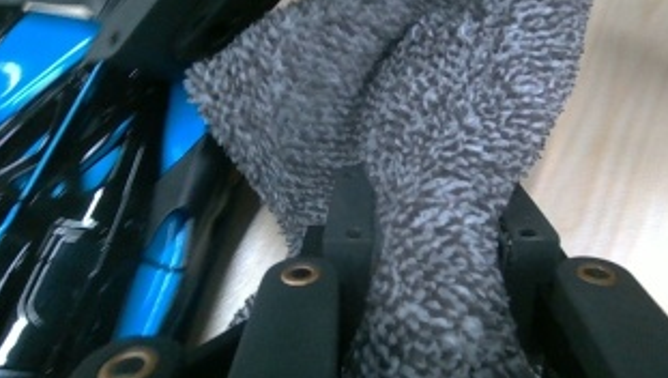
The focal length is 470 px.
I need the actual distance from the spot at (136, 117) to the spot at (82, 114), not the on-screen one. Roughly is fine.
1 cm

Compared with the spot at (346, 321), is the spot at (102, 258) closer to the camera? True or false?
false

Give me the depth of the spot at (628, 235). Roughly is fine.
14 cm

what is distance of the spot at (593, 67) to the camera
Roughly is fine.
16 cm

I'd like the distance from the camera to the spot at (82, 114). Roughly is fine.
11 cm

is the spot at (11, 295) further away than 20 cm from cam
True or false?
false

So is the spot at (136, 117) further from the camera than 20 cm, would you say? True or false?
false

